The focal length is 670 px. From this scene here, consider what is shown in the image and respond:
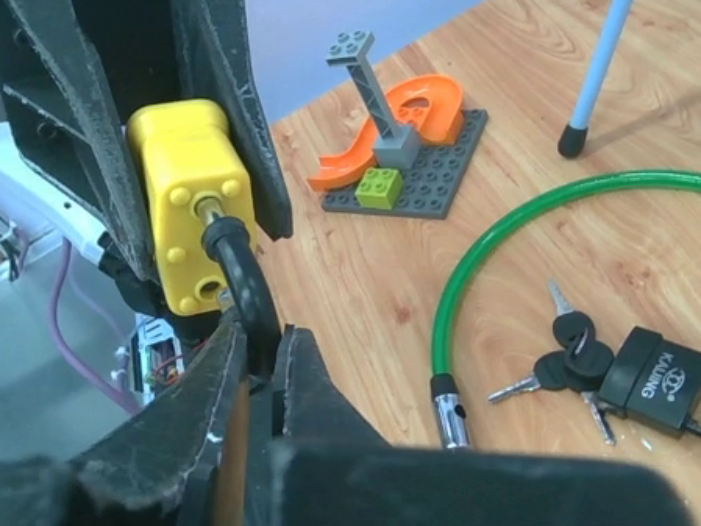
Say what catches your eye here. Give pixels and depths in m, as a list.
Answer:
- small brick build (398, 142): 0.618 m

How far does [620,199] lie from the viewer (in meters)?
0.537

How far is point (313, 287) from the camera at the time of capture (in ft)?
1.986

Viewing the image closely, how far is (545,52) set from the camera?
67.7 centimetres

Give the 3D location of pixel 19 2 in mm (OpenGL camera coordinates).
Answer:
(-80, 63, -154)

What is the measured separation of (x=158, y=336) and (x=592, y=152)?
1.397 feet

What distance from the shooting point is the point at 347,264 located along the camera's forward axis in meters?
0.606

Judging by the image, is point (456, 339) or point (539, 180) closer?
point (456, 339)

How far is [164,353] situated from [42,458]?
5.91 inches

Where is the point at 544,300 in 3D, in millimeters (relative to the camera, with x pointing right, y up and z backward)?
(140, -27, -508)

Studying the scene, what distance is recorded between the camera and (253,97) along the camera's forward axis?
0.577ft

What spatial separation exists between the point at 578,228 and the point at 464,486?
0.530 metres

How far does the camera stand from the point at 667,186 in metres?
0.524

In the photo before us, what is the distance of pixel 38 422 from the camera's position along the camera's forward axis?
2.084 ft

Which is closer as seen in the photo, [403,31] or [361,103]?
[361,103]

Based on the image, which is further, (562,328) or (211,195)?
(562,328)

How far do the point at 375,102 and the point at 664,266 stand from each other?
26.6cm

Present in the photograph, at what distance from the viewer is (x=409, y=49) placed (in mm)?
771
